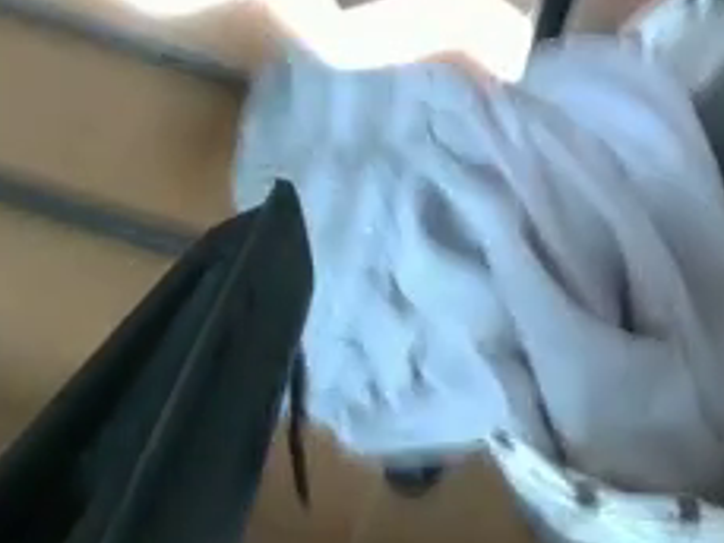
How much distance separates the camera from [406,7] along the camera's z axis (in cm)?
88.3

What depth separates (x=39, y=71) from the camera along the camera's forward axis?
84.5cm

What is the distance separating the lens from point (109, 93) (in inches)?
33.09

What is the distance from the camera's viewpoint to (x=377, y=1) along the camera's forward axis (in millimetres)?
885

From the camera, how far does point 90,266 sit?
2.568ft

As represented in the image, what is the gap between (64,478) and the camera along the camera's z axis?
0.103 m
